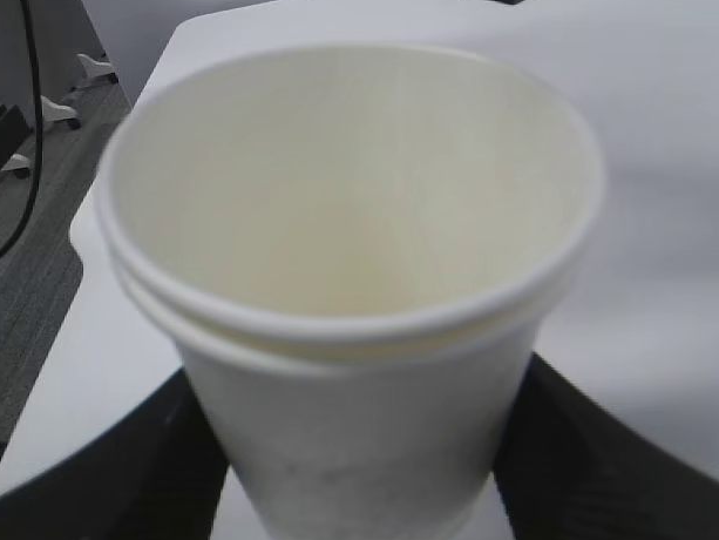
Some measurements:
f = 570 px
### Could you tell me how far apart the cup seen at column 352, row 344 and the point at column 199, row 114 really are?
5.9 centimetres

### Could you tell me how far apart the point at column 616, row 36 and the point at column 521, row 413 really are?
47.3 centimetres

### Could you tell me how far apart the point at column 287, row 196 and the point at column 353, row 522 really are?
6.3 centimetres

### Could you tell me how far apart the point at column 384, row 155 and the point at column 632, row 209 really are?
21.4 centimetres

### Which one is more distant from the lens: the cup seen at column 352, row 344 or the point at column 287, row 196?
the point at column 287, row 196

### What's the distance from my viewpoint to the point at column 632, row 209?
28.6 centimetres

### Give me the range from the camera to the point at column 384, row 155.
11.7 centimetres

